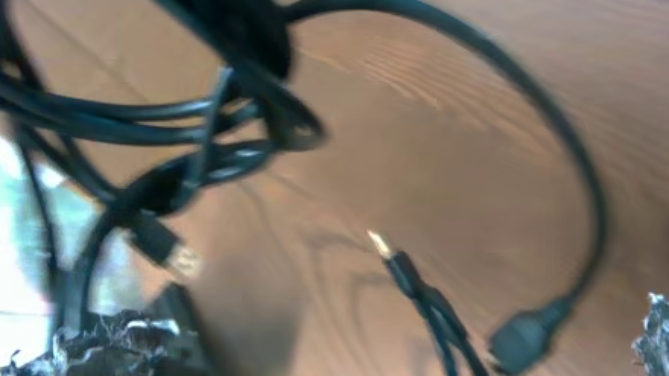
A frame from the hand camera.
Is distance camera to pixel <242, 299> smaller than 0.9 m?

Yes

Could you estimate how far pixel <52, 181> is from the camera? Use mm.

Maybe 946 mm.

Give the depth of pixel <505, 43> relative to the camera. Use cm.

Estimated at 59.5 cm.

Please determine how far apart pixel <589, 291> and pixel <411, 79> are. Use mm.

The distance is about 387 mm.

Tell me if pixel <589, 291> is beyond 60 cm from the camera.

No

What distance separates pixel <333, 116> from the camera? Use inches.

Looks like 28.4 in.

